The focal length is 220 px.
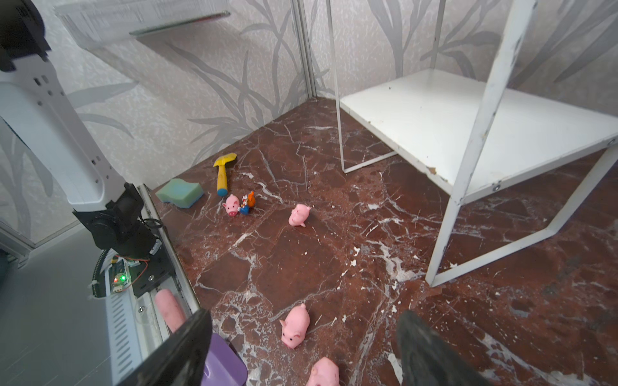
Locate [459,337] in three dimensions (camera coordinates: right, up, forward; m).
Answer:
(0.188, -0.159, 0.257)

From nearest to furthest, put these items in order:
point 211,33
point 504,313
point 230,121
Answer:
point 504,313 → point 211,33 → point 230,121

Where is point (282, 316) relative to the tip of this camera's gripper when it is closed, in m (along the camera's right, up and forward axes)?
(-0.026, -0.116, 0.223)

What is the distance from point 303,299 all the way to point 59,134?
0.385m

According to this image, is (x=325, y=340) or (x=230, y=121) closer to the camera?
(x=325, y=340)

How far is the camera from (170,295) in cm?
35.7

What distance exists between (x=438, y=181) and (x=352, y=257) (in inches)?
7.28

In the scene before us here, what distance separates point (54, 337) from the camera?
0.368 metres

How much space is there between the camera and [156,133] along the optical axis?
671mm

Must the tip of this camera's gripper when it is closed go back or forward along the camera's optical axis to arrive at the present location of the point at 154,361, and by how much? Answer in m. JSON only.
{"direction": "back", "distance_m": 0.029}

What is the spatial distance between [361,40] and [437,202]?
56.6 cm

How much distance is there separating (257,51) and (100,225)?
2.282ft

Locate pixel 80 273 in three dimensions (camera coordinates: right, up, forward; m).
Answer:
(-0.471, -0.158, 0.464)

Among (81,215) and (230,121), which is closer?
(81,215)

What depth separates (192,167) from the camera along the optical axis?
70.6cm

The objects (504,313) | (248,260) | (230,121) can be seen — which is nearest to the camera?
(504,313)

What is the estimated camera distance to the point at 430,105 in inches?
12.78

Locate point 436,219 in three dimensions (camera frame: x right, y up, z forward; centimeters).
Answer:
(23.5, -4.2, 37.8)

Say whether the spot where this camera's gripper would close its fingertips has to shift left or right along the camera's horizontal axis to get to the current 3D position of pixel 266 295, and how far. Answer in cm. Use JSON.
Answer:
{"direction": "left", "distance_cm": 5.5}

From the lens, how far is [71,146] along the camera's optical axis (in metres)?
0.290

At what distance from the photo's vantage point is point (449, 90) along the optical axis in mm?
348

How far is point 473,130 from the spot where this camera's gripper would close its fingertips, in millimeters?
178

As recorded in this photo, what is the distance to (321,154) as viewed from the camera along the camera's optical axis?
0.598m

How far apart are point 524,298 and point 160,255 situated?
59.0 centimetres

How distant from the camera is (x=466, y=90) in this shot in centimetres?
33.5

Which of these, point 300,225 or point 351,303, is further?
point 300,225

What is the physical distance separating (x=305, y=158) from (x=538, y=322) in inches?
19.42
